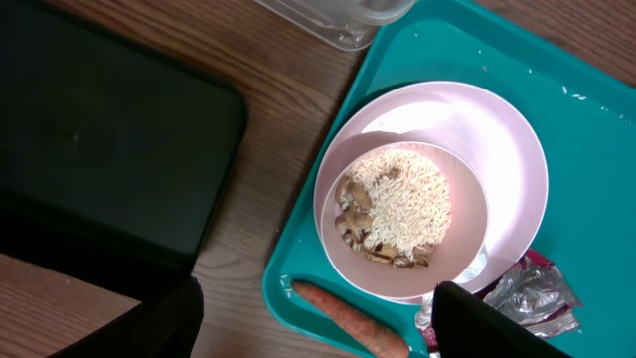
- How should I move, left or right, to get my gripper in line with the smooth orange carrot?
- right
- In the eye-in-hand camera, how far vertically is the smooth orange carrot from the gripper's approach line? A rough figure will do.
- 178 millimetres down
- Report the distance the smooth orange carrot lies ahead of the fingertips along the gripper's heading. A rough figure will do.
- roughly 124 millimetres
